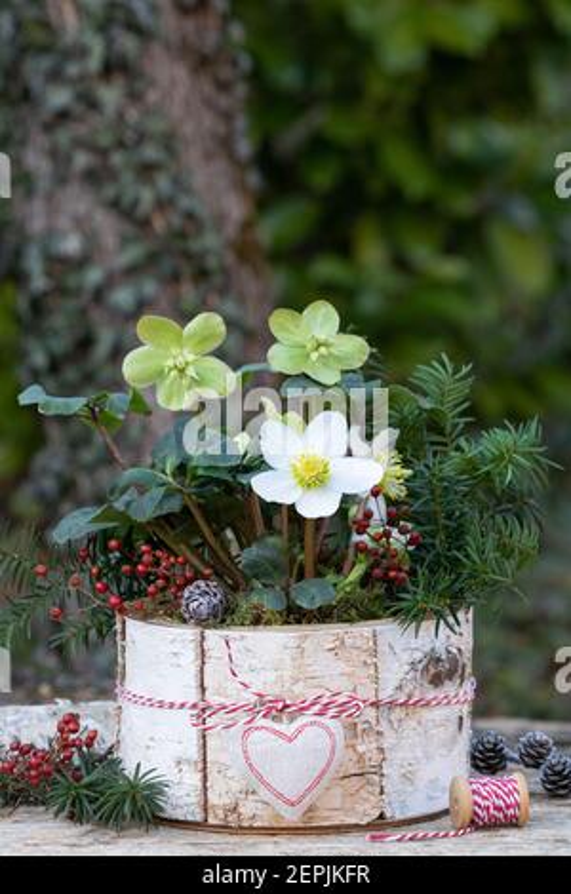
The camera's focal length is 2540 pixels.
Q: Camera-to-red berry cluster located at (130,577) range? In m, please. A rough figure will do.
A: 1.4 m or so.
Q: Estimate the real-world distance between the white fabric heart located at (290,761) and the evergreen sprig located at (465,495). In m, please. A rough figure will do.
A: roughly 0.2 m
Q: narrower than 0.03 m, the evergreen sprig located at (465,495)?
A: no
